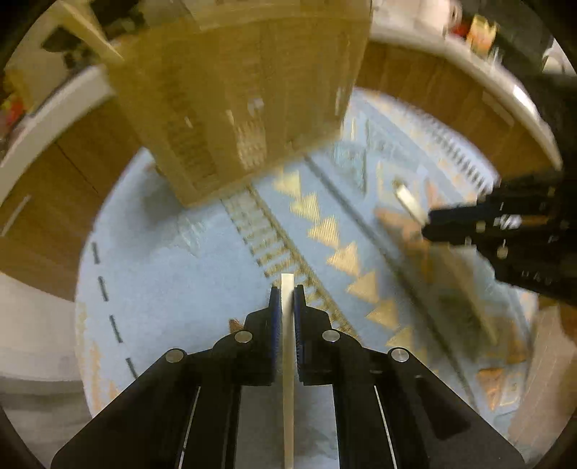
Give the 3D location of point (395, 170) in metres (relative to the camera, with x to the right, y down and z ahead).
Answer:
(0.116, -0.074, 0.212)

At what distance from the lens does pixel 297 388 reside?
0.13m

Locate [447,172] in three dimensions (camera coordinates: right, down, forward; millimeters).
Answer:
(203, -85, 221)

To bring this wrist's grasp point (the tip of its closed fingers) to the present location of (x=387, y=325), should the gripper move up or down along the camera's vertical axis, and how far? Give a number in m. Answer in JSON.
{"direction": "down", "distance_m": 0.033}

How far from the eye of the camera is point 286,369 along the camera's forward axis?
0.395 ft

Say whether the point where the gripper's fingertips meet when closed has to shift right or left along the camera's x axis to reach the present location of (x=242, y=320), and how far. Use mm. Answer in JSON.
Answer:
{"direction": "left", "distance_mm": 33}

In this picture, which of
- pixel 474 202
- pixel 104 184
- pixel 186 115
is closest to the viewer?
pixel 186 115

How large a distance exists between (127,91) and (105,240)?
0.16 metres

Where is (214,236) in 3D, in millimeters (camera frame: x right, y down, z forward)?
(-61, -2, 176)

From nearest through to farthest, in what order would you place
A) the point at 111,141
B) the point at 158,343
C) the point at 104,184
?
the point at 158,343 → the point at 111,141 → the point at 104,184

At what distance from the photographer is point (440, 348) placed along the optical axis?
0.14 metres

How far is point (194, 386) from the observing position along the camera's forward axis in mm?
68

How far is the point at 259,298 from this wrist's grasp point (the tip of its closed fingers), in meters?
0.04

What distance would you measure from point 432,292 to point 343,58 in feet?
0.68

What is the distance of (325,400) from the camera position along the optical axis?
0.424ft

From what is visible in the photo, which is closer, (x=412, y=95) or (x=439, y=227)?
(x=439, y=227)

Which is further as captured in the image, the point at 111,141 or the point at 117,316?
the point at 111,141

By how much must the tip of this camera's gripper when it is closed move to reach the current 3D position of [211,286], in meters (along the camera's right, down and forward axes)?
(-0.059, 0.001, 0.030)

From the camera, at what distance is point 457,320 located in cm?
15.3

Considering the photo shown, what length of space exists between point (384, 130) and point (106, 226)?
13.42 inches

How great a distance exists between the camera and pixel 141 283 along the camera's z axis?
15.6 centimetres

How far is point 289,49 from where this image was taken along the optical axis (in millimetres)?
98

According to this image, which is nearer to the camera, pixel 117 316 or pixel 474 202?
pixel 117 316

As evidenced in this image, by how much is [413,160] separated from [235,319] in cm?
25.1

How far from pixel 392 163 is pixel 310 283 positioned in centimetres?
16.1

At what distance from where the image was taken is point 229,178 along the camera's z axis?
0.587ft

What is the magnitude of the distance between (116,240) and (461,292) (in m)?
0.34
